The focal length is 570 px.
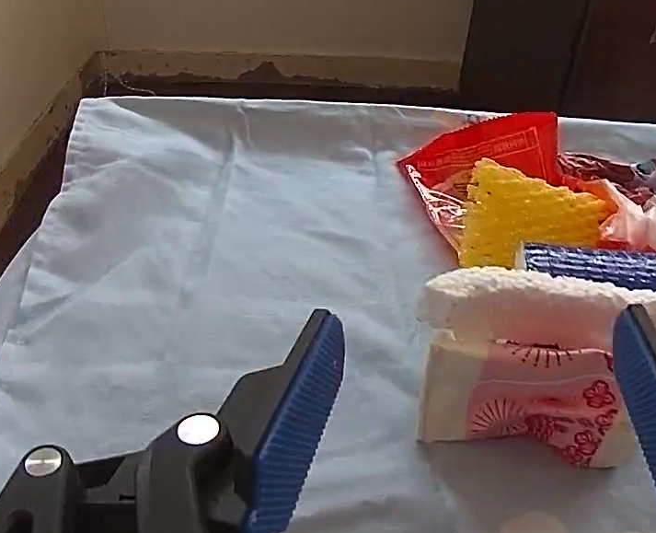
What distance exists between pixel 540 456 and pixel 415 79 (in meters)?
1.30

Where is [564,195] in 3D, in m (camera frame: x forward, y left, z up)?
(0.243, -0.108, 0.031)

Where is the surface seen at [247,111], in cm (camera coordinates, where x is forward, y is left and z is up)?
(33.7, 5.1, 9.1)

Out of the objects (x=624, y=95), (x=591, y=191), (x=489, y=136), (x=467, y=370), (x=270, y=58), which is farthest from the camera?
(x=270, y=58)

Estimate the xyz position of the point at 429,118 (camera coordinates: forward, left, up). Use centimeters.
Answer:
(33.8, -6.1, 9.1)

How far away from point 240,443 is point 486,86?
3.532 feet

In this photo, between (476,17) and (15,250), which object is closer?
(15,250)

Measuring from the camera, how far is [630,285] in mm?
191

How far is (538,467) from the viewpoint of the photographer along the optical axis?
0.20m

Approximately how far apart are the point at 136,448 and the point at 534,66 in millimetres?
731

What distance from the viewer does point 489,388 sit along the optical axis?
184 millimetres

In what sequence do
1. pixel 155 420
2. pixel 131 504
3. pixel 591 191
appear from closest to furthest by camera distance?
pixel 131 504 → pixel 155 420 → pixel 591 191

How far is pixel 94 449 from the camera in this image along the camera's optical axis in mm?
198

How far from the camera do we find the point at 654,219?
0.771 ft

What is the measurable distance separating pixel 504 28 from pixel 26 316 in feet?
3.00

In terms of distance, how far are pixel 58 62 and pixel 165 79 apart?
0.31 meters

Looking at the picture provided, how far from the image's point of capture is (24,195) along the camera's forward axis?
1.06 meters

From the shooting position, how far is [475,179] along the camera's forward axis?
23.7 cm

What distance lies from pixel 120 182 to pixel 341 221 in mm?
121

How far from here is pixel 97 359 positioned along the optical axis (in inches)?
8.93

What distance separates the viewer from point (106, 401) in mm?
213

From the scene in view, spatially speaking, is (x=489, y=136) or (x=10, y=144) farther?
(x=10, y=144)

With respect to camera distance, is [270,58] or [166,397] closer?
[166,397]
